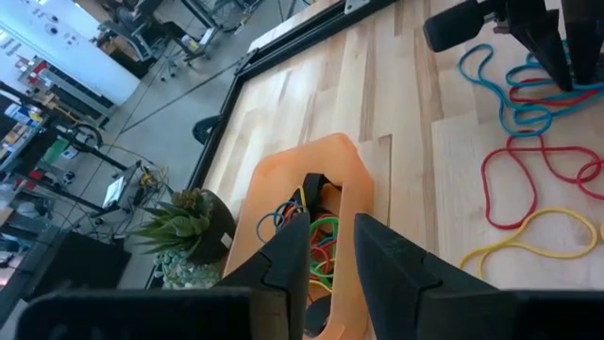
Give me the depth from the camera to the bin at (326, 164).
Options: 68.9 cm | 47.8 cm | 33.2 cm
33.2 cm
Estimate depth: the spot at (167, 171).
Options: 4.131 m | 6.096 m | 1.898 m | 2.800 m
2.800 m
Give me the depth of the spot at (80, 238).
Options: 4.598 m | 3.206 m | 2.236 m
2.236 m
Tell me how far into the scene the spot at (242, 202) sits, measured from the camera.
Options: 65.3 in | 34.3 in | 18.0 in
18.0 in
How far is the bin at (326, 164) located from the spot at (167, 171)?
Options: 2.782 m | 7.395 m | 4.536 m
2.782 m
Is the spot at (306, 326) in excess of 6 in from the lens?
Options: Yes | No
Yes
